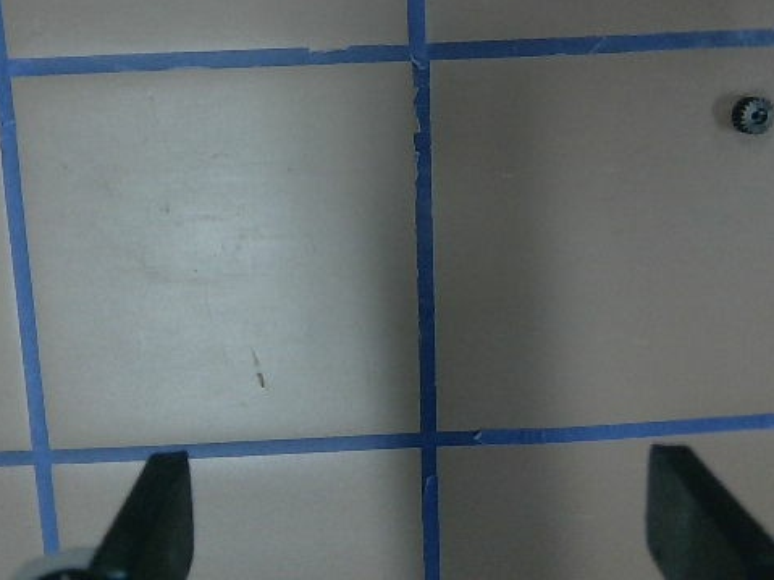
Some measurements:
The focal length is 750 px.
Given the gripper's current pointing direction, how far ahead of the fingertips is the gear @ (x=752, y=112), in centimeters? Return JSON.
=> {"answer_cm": 28.5}
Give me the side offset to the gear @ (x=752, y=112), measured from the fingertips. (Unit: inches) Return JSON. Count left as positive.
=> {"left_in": -8.4}
